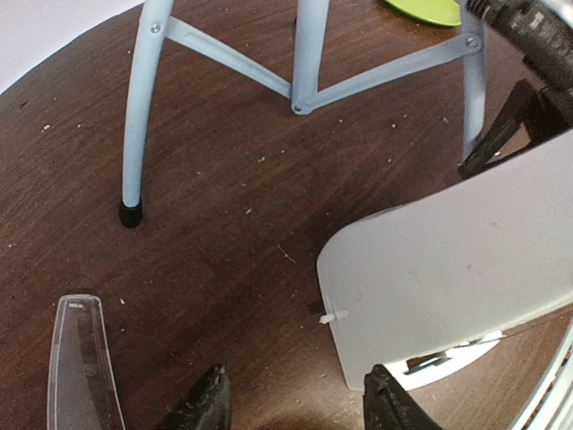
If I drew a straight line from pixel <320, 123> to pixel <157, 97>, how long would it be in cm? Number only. 17.0
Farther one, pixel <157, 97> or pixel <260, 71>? pixel <157, 97>
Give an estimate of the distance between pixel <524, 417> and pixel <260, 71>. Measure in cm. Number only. 35.6
